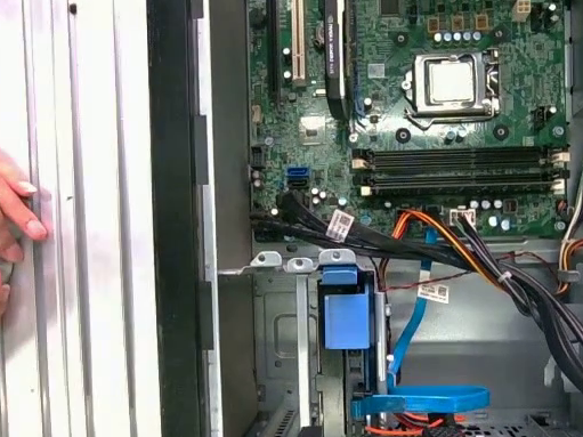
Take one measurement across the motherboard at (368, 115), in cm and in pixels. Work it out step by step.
Actual size ≈ 24.4 cm
Opposite edges: (251, 115), (565, 115)
Apparent size = 565 - 251 = 314 px
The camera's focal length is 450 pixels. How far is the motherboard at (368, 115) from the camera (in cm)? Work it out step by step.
Distance from the camera = focal length × actual size / apparent size = 450 × 24.4 / 314 = 35.0 cm
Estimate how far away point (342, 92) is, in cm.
28.9
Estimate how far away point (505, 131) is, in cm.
34.8
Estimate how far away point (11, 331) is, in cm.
39.4
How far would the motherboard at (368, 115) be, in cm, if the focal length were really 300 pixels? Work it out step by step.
Distance from the camera = focal length × actual size / apparent size = 300 × 24.4 / 314 = 23.3 cm
